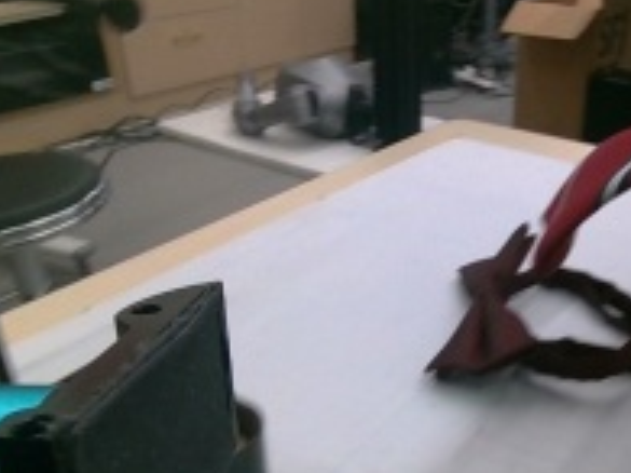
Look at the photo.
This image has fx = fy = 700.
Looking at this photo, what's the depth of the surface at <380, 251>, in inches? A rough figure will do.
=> Somewhere near 19in.
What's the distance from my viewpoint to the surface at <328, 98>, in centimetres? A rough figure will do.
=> Somewhere near 250cm.
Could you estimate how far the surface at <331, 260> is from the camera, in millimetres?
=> Estimated at 472mm.
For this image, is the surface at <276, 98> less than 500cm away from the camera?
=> yes
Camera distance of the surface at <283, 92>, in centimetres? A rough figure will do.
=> Maybe 261cm.
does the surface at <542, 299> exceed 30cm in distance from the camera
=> yes
